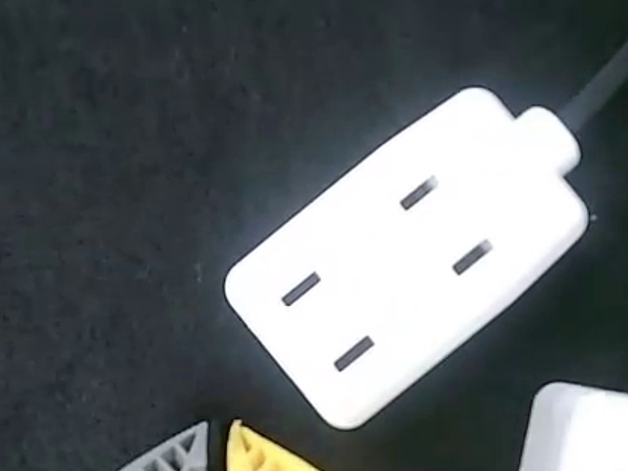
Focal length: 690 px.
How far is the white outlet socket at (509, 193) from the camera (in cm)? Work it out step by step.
Physical size ≈ 2.7 cm
Edges: (439, 107), (560, 256)
Size in the image = √((560 - 439)² + (256 - 107)²) = 192 px
Distance = focal length × physical size / size in the image = 690 × 2.7 / 192 = 9.7 cm
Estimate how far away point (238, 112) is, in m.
0.119
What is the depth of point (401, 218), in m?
0.098
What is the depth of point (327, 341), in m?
0.098
